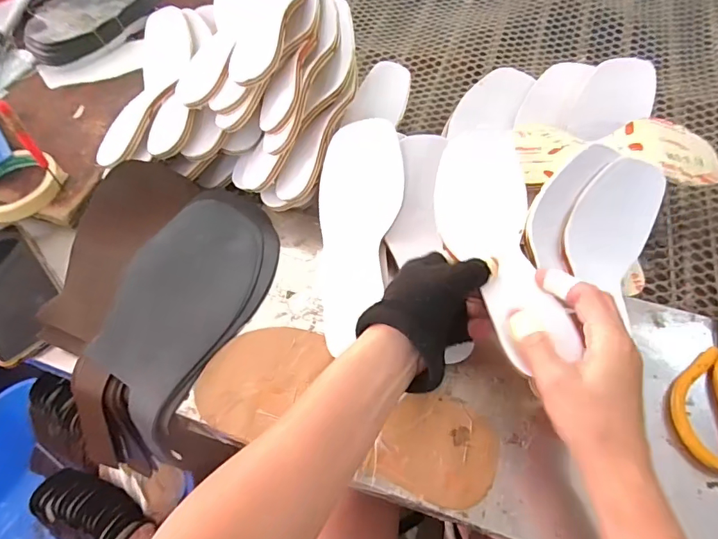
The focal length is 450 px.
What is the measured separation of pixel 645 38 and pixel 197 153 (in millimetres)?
681

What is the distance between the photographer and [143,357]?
398 mm

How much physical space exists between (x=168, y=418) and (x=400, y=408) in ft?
0.649

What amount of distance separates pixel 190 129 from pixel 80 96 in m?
0.237

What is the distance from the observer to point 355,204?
44.0 centimetres

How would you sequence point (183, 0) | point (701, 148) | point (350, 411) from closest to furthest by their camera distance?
point (350, 411)
point (701, 148)
point (183, 0)

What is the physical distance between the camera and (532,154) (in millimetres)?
482

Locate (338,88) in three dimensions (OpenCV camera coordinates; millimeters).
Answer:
(-22, -193, 482)

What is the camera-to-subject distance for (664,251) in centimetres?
47.8

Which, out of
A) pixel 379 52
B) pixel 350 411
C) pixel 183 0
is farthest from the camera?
pixel 183 0

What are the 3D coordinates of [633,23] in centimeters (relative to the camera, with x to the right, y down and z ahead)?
(42.7, -38.3, 70.2)

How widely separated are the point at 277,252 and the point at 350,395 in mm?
225

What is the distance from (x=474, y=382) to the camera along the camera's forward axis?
0.386m

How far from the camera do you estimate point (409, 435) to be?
364 mm

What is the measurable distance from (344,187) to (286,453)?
262 mm

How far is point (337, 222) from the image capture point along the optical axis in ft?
1.446

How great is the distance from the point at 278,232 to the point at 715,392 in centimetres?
42.3

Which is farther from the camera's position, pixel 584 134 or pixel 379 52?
pixel 379 52

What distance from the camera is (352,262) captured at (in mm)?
423

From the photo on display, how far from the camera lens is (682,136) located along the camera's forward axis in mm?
461

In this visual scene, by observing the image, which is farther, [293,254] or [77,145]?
[77,145]

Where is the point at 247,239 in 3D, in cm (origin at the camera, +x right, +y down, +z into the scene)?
(-11.5, -3.1, 46.7)

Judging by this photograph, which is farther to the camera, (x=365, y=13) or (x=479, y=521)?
(x=365, y=13)
